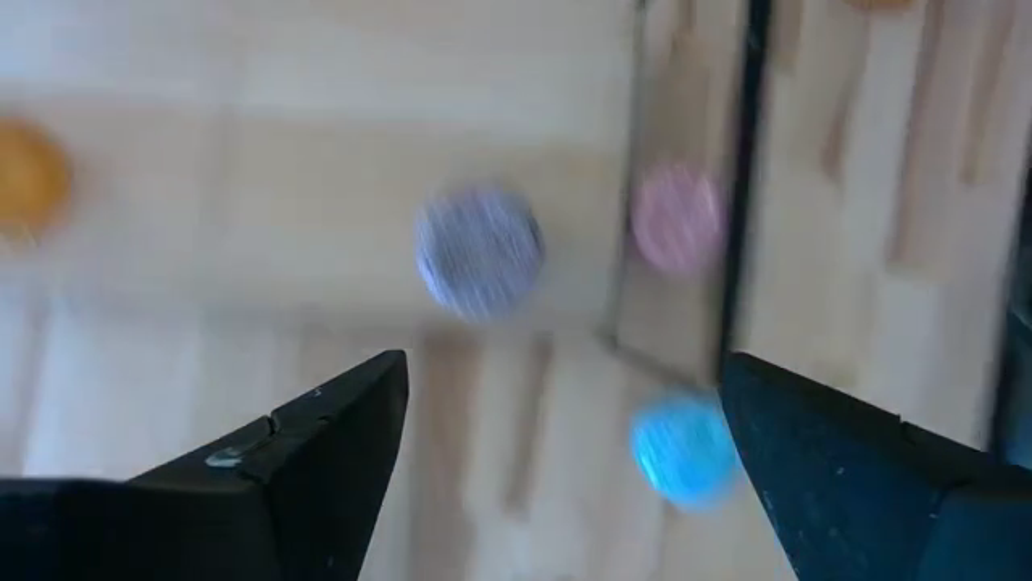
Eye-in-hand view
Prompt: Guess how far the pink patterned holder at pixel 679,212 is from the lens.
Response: Approximately 30.5 cm

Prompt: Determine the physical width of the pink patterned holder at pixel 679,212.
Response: Approximately 5.6 cm

